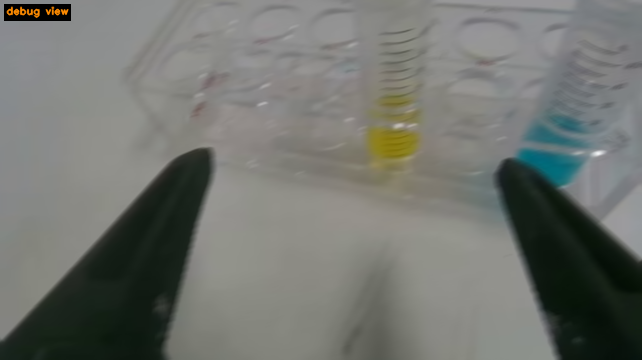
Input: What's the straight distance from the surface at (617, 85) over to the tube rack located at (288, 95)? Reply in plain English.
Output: Estimated: 6.1 in.
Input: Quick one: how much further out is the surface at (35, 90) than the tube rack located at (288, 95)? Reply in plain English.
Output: Just about 3.7 in.
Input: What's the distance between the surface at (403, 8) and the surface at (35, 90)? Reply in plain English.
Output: approx 12.9 in
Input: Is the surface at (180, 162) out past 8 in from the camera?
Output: no
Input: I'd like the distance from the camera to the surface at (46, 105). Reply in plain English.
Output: Estimated at 12.1 in.
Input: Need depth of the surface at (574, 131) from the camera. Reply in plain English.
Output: About 6.1 in.
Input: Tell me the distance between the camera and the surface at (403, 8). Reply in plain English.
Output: That's 5.2 in.
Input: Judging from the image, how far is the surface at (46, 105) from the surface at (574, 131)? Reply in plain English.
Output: Approximately 14.1 in.
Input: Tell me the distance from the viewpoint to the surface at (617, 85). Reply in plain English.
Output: Close to 5.2 in.
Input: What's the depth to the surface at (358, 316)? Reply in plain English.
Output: I'd say 7.6 in.
